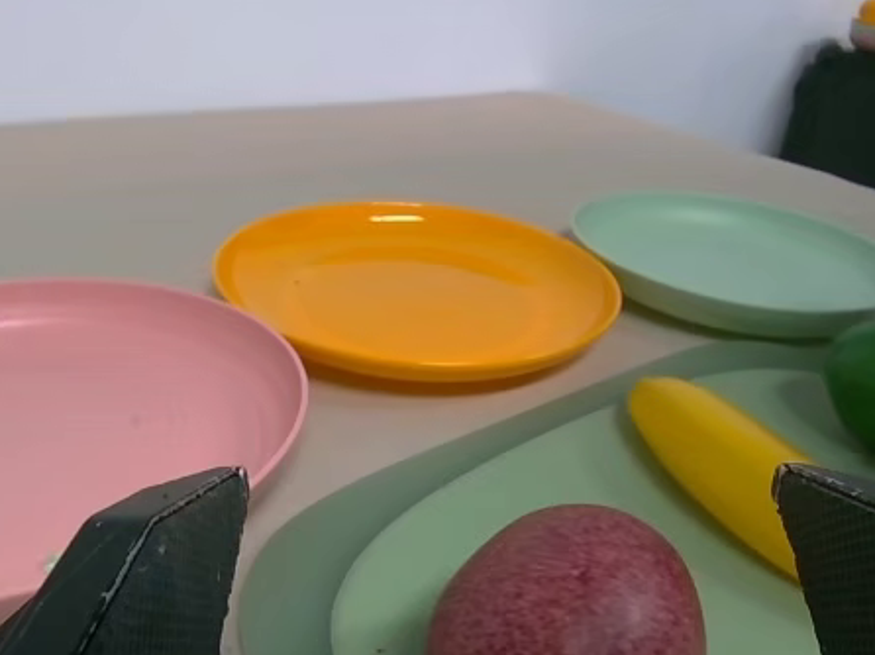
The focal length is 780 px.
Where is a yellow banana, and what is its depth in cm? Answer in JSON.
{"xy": [720, 455], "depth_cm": 24.8}
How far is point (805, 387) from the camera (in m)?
0.340
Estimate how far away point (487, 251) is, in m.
0.434
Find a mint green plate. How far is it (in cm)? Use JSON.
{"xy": [803, 279], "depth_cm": 44.8}
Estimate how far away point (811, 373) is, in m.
0.351
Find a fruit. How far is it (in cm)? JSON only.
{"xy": [567, 628], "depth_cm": 15.1}
